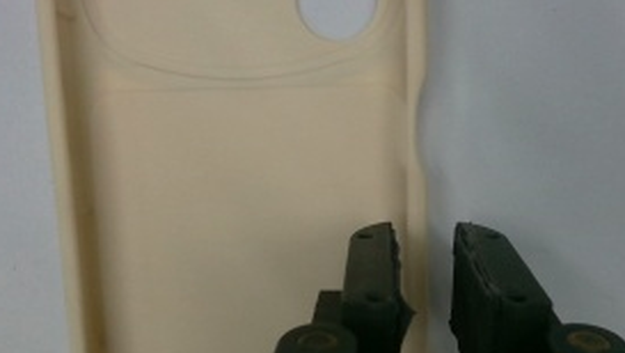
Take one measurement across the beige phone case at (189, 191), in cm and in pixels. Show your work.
Actual size ≈ 8.3 cm
Edges: (58, 191), (422, 191)
Size in pixels = 422 − 58 = 364 px
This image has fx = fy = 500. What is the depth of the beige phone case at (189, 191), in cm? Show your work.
Distance = focal length × actual size ÷ size in pixels = 500 × 8.3 ÷ 364 = 11.4 cm
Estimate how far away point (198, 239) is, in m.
0.115
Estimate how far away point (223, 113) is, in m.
0.112
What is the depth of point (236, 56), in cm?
11.1
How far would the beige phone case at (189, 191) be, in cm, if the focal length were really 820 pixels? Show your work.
Distance = focal length × actual size ÷ size in pixels = 820 × 8.3 ÷ 364 = 18.7 cm
